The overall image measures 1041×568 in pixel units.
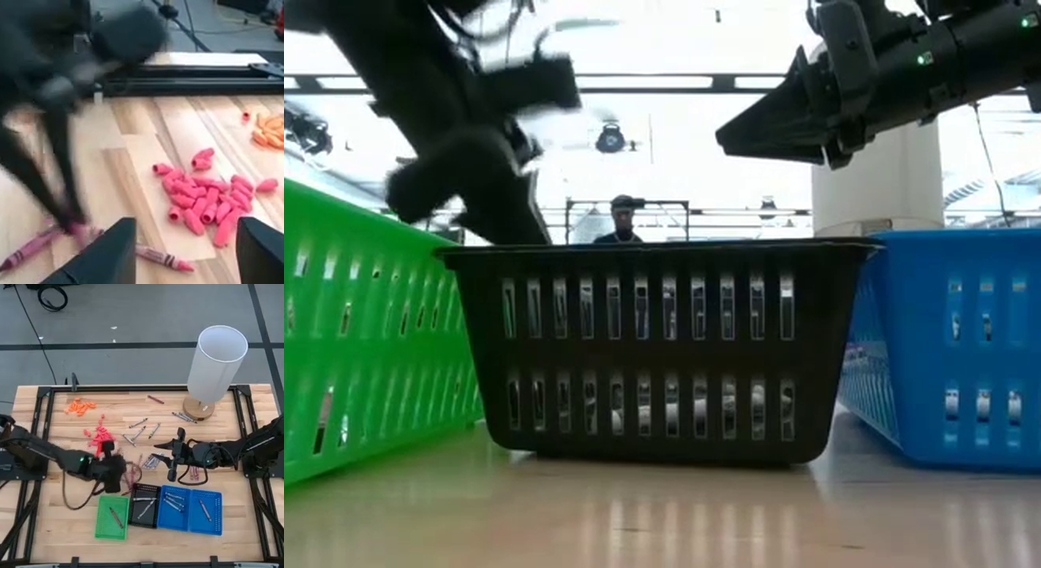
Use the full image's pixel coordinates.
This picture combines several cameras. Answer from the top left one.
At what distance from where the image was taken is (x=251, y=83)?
0.633 meters

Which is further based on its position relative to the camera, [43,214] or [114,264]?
[43,214]

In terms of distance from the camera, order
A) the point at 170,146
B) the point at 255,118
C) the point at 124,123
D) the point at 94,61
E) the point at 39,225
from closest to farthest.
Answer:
1. the point at 94,61
2. the point at 39,225
3. the point at 170,146
4. the point at 124,123
5. the point at 255,118

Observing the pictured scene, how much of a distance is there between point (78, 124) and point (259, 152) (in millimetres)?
223

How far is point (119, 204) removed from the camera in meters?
0.385

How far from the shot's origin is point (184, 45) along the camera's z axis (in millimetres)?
3258

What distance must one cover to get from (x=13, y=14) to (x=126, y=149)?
29.7 cm

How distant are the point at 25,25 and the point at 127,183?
252mm

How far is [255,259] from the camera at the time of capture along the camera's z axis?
0.090m

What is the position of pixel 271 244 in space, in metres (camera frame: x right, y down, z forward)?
(0.028, 0.022, 0.085)

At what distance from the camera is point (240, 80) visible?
63.7cm

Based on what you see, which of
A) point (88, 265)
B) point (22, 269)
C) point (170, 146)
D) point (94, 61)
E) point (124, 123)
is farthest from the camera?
point (124, 123)

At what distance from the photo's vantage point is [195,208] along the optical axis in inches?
14.83

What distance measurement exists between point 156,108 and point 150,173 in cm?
15.5

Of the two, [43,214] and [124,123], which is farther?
[124,123]

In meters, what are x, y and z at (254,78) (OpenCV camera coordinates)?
(0.182, -0.103, 0.665)

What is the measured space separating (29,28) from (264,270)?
0.148m

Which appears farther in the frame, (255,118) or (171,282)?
(255,118)

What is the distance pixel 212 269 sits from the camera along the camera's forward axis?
1.074 ft

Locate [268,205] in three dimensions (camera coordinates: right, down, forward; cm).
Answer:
(12.6, 6.4, 40.5)

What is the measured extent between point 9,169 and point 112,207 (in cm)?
16.6

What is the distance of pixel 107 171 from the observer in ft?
1.410

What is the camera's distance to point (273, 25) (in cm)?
394.5
